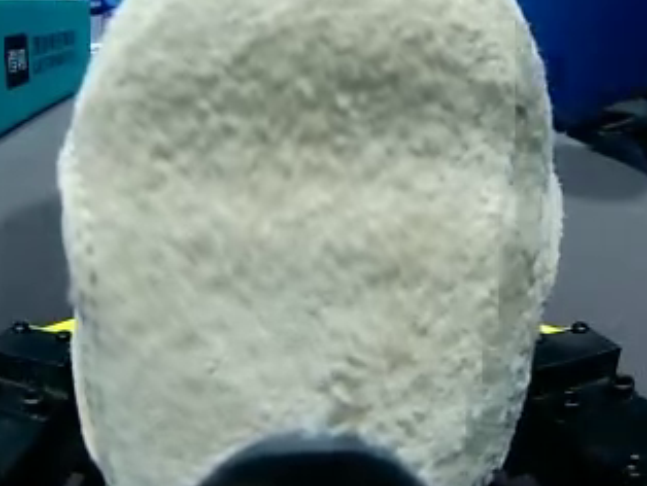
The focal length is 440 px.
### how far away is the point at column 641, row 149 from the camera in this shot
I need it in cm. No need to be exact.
Approximately 113 cm.

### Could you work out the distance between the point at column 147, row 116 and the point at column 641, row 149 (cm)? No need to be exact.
About 154 cm apart.

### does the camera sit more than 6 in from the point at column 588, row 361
No

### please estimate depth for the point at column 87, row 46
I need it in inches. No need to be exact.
Around 22 in.

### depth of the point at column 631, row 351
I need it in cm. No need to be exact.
Maybe 14 cm.

